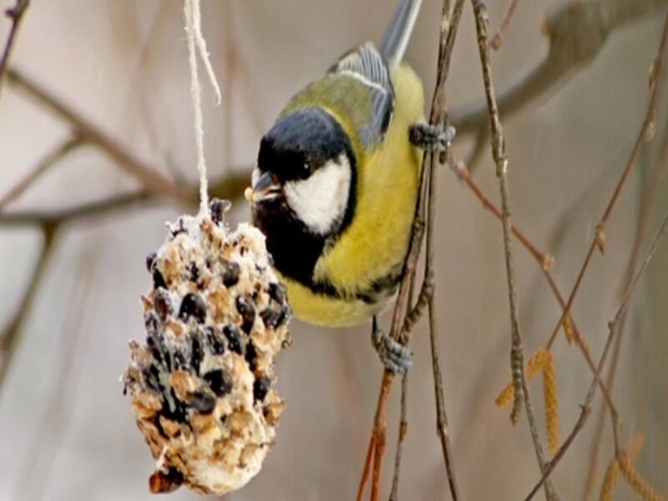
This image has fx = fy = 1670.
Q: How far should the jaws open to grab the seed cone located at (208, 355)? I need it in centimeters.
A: roughly 3.9 cm
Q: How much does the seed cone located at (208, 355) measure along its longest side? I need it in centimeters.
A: roughly 8.0 cm
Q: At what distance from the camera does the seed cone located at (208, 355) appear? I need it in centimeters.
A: roughly 45.5 cm
